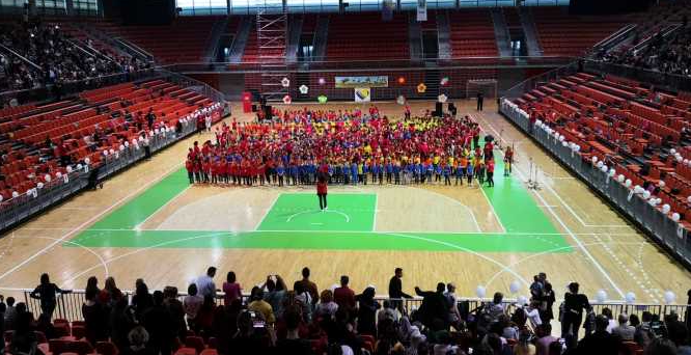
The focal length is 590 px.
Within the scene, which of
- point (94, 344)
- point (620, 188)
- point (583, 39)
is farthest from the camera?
point (583, 39)

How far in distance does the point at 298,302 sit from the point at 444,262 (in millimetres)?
8072

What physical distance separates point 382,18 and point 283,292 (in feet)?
158

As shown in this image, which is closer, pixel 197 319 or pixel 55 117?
pixel 197 319

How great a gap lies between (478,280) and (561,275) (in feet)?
7.59

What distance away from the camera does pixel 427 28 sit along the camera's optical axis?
55291mm

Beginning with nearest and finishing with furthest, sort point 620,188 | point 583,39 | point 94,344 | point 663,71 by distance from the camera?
point 94,344
point 620,188
point 663,71
point 583,39

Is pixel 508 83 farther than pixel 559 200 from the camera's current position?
Yes

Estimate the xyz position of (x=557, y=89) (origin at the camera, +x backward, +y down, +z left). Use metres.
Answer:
(-41.48, -6.18, -14.96)

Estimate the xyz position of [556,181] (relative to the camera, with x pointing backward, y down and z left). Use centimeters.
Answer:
(-2543, 16, -912)

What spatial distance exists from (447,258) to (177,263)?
26.2 ft

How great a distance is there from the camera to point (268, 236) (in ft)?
64.4

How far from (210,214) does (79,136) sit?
11.8 meters

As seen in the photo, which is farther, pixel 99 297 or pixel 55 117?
pixel 55 117

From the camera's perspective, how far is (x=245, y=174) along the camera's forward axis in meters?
25.8

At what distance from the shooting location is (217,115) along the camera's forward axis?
42805mm

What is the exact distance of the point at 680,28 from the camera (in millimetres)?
37367

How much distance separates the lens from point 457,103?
50.3m

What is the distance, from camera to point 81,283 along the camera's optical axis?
52.6 feet

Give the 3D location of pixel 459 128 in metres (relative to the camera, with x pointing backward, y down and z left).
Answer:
(-31.45, -2.64, -6.08)

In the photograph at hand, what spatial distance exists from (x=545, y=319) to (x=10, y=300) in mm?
9643

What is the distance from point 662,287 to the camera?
49.5 ft

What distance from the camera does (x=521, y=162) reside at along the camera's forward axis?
2892 centimetres
